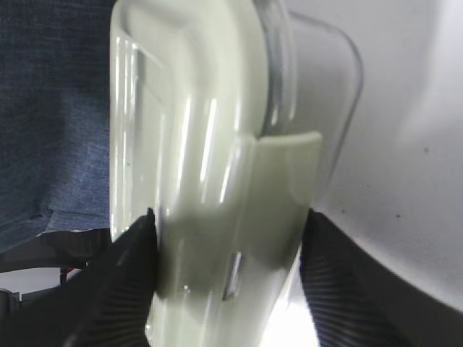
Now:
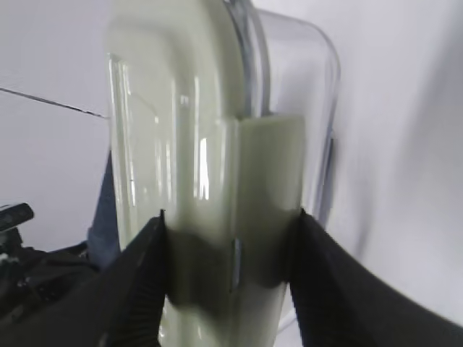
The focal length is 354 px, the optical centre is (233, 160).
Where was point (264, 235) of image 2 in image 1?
moved
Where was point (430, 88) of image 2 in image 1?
out of view
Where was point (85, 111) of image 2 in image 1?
out of view
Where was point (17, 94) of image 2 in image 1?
out of view
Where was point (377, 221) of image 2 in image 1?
out of view
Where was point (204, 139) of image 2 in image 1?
moved
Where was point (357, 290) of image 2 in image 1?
on the gripper
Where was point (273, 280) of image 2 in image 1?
on the gripper
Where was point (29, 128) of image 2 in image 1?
out of view
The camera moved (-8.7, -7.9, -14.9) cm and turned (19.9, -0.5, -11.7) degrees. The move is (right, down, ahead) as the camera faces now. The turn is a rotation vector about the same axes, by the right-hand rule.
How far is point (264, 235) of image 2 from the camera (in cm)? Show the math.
Same point in image 1: it moved, so can't triangulate
Depth ≈ 9.6 cm
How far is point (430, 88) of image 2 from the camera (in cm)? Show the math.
Same point in image 1: out of view, so can't triangulate
Depth ≈ 29.5 cm
